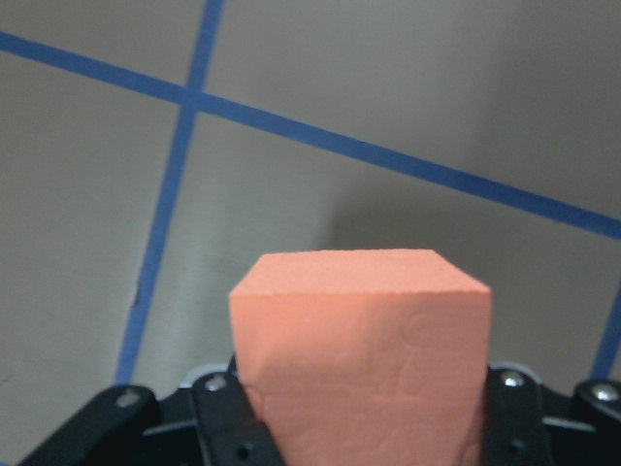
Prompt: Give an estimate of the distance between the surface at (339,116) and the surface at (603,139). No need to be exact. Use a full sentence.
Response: The distance of the surface at (339,116) from the surface at (603,139) is about 0.13 metres.

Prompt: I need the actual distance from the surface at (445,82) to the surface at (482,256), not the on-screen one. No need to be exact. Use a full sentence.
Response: The direct distance between the surface at (445,82) and the surface at (482,256) works out to 0.09 metres.

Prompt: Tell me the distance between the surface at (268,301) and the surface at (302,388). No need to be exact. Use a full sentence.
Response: The real-world distance between the surface at (268,301) and the surface at (302,388) is approximately 0.02 metres.

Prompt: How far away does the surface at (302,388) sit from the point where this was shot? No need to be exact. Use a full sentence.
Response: The camera is separated from the surface at (302,388) by 0.10 metres.

